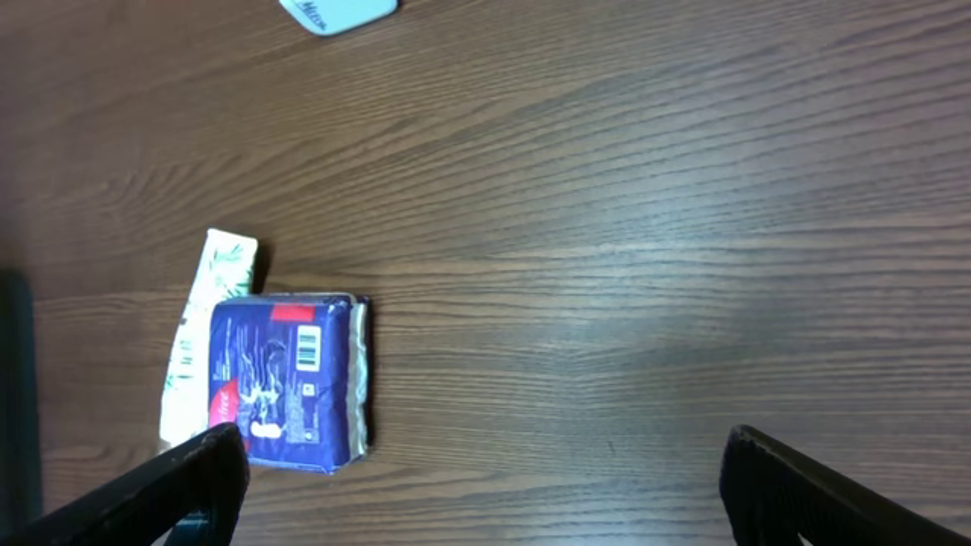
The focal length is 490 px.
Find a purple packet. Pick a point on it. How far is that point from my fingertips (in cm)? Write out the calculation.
Where the fingertips would meet: at (480, 451), depth ~ 9.5 cm
Purple packet: at (289, 343), depth ~ 37.2 cm
Forward = object depth - fingertip depth = 37.2 - 9.5 = 27.7 cm
Right of the fingertips ~ -14.5 cm
Down from the fingertips ~ 2.0 cm
Distance = sqrt(forward**2 + right**2 + down**2) = sqrt(27.7**2 + (-14.5)**2 + 2.0**2) = 31.3 cm
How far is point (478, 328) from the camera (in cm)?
38.1
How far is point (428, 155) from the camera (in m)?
0.401
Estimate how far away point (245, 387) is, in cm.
38.6
